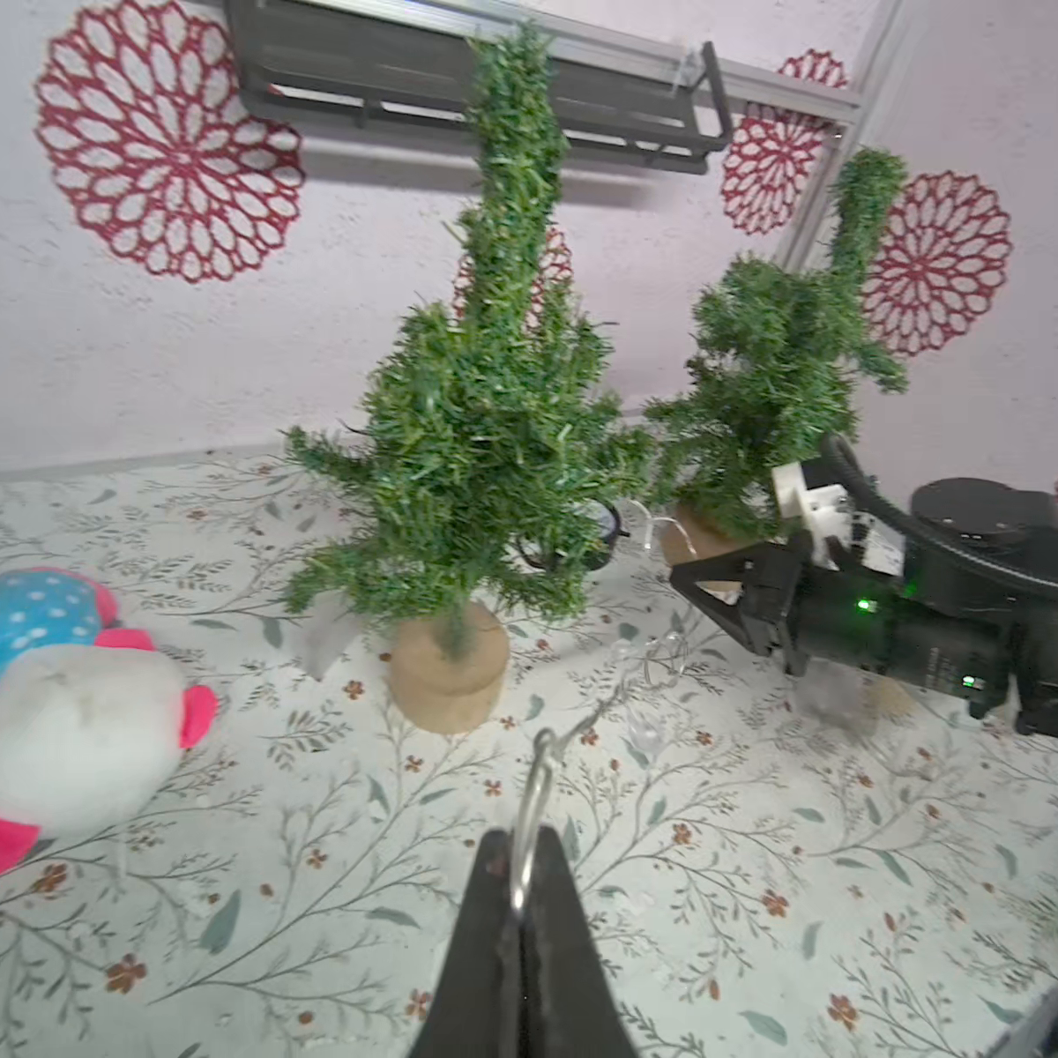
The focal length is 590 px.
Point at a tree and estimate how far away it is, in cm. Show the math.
Pixel: (782, 332)
Opposite edges: (722, 278), (851, 392)
Size in the image = √((851 - 722)² + (392 - 278)²) = 172 px
Actual size ≈ 14.8 cm
Distance from the camera = focal length · actual size / size in the image = 590 · 14.8 / 172 = 50.8 cm
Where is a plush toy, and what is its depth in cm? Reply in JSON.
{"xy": [77, 718], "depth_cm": 34.5}
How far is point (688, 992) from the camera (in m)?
0.368
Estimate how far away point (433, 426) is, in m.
0.290
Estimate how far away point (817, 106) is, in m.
0.747
